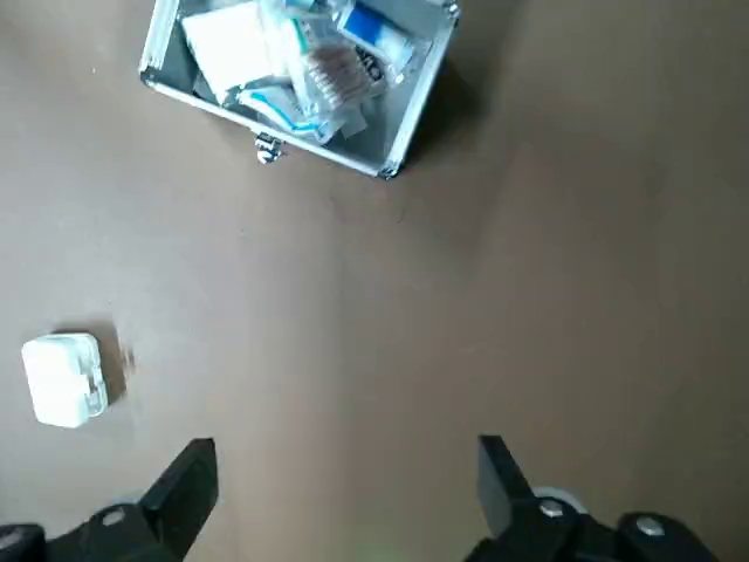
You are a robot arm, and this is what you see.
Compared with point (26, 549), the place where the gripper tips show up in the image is higher.
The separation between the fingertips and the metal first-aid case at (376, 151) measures 42cm.
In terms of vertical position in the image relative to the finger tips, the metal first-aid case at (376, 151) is further up.
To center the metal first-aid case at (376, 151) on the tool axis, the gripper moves 1cm right and 16cm up.
